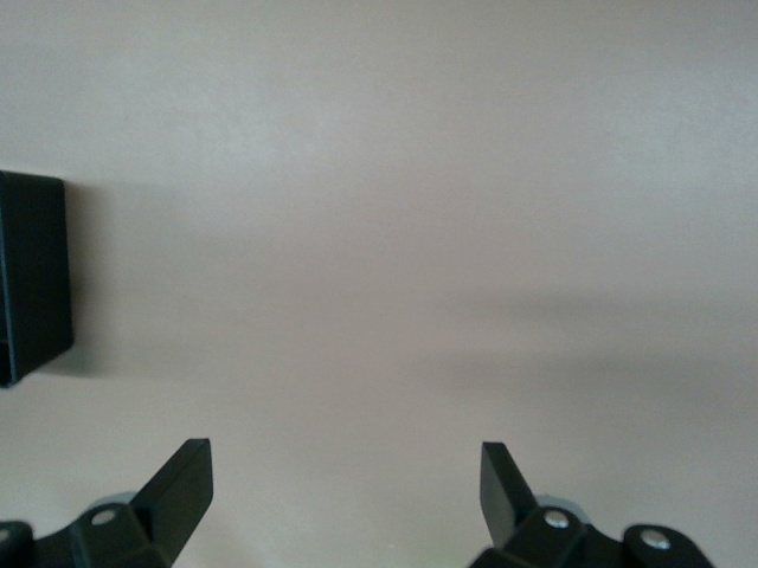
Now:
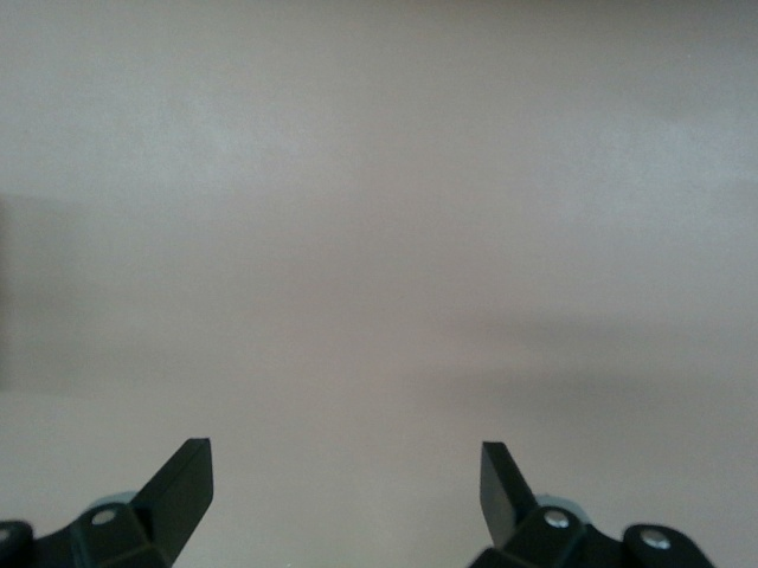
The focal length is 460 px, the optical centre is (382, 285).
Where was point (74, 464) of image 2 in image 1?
[179, 445]
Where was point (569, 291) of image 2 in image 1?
[691, 260]
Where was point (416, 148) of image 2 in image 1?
[526, 112]
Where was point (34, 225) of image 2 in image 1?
[136, 209]
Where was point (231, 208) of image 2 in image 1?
[331, 184]
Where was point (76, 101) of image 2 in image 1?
[173, 80]
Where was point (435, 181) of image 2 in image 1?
[546, 147]
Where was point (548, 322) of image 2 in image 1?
[667, 294]
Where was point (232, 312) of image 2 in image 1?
[333, 292]
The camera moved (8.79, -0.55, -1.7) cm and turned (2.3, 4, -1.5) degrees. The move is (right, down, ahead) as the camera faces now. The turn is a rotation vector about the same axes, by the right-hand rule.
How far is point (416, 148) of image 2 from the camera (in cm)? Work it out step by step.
Same point in image 1: (526, 112)
Lens distortion: small
Corrected for the turn = (526, 112) rotated by (-2.3, -4, 1.5) degrees = (494, 139)
Parallax in x = 494 - 416 = 78 px
Pixels from centre = 494 - 382 = 112 px
Depth = (focal length * move right - pixels from centre * move ahead) / parallax = (460 * 8.79 - 112 * (-1.7)) / 78 = (4043.4 - (-190.4)) / 78 = 4233.8 / 78 = 54.3 cm
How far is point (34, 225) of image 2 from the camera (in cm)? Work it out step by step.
Same point in image 1: (136, 209)
Lens distortion: small
Corrected for the turn = (136, 209) rotated by (-2.3, -4, 1.5) degrees = (97, 218)
Parallax in x = 97 - 34 = 63 px
Pixels from centre = 97 - 382 = -285 px
Depth = (focal length * move right - pixels from centre * move ahead) / parallax = (460 * 8.79 - (-285) * (-1.7)) / 63 = (4043.4 - 484.5) / 63 = 3558.9 / 63 = 56.5 cm
